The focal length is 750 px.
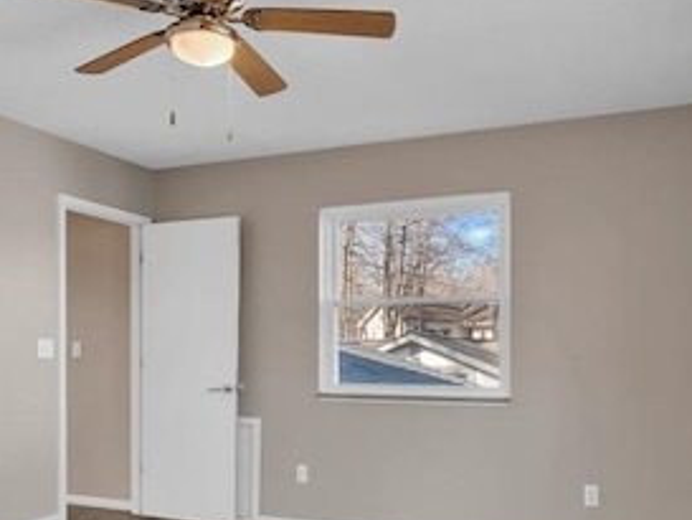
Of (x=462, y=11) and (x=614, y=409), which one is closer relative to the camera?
(x=462, y=11)

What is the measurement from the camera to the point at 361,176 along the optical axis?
15.9 feet

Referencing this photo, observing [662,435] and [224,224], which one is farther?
[224,224]

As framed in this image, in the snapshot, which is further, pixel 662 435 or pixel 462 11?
pixel 662 435

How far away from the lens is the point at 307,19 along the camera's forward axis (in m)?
2.48

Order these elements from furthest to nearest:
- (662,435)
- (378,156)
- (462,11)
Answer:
(378,156) > (662,435) > (462,11)

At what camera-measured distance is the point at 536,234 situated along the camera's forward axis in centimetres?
439

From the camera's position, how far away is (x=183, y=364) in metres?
5.03

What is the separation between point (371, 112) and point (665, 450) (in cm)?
242

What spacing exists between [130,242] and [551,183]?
2.92 meters

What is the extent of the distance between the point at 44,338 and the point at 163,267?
1.05 meters

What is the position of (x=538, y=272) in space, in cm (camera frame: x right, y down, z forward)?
(110, 9, 436)

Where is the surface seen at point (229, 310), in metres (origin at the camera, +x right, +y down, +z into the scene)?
(-0.78, 0.35, 4.96)

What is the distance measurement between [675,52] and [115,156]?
3375 millimetres

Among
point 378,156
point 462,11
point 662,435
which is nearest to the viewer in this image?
point 462,11

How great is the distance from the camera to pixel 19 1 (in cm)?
290

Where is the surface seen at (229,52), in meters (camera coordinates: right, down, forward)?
(-0.40, -0.68, 2.62)

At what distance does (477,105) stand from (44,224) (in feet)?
8.42

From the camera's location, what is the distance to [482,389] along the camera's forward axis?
4432 millimetres

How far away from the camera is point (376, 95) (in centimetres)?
395

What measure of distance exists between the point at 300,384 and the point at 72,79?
2269 mm

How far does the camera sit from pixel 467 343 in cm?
452

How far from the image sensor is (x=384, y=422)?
459 centimetres
